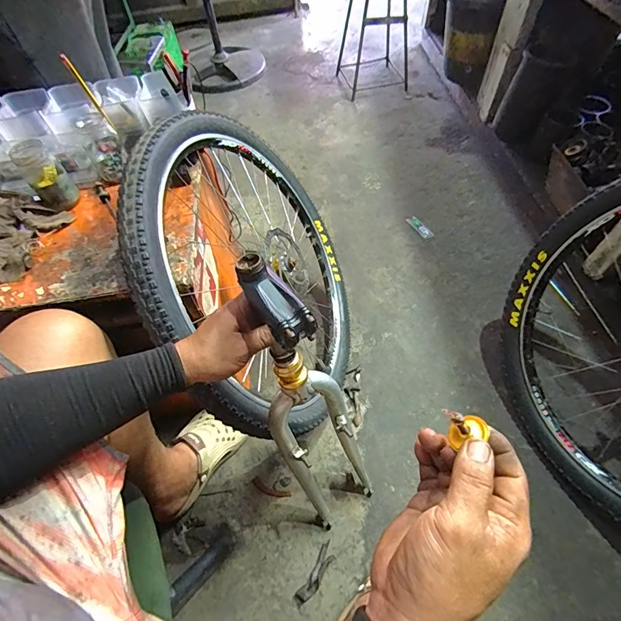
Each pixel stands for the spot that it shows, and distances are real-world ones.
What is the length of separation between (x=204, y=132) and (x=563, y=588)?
1074 millimetres

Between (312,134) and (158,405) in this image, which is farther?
(312,134)

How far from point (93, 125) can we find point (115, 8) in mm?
1940

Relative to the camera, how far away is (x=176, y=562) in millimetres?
792

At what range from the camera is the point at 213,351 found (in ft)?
1.444

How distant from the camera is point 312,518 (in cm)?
81.7

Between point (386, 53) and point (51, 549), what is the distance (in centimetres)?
220.6

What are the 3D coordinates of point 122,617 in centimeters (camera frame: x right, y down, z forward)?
(-18.7, 30.5, 38.8)

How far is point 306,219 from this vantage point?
101.4 cm

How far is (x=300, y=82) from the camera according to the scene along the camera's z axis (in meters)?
1.844

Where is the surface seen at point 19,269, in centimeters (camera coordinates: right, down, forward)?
(-45.8, -6.5, 61.3)

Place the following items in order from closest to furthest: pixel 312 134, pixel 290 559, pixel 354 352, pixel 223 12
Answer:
pixel 290 559 < pixel 354 352 < pixel 312 134 < pixel 223 12

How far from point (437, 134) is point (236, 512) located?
1483mm

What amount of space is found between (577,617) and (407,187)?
3.965 ft

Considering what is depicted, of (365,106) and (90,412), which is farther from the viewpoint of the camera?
(365,106)

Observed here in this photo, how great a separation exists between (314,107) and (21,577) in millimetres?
1781

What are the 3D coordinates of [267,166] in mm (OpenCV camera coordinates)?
(-101, -335, 911)

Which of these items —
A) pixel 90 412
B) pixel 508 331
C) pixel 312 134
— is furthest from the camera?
pixel 312 134

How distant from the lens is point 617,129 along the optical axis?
114.4 centimetres

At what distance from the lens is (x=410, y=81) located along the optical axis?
1.747m

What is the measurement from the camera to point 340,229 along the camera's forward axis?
1276mm

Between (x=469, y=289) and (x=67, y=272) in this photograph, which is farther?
(x=469, y=289)

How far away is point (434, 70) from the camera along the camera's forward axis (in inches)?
71.12
